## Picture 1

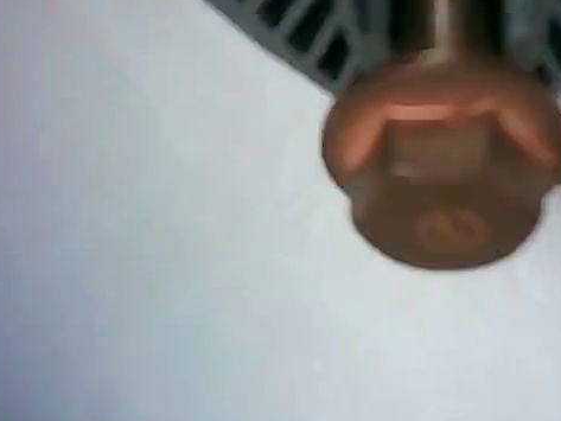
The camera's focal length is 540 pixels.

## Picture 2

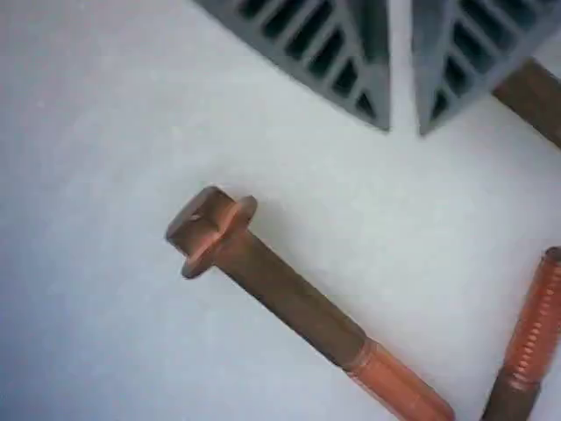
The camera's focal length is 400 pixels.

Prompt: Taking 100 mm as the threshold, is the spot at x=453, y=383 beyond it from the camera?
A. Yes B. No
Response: A.

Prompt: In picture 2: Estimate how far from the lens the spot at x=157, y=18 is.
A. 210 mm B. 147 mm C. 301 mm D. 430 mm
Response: A.

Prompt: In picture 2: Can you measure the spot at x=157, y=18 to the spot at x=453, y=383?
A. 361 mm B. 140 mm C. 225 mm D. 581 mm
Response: C.

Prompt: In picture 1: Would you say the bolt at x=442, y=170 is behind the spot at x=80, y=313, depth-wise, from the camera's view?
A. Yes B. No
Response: B.

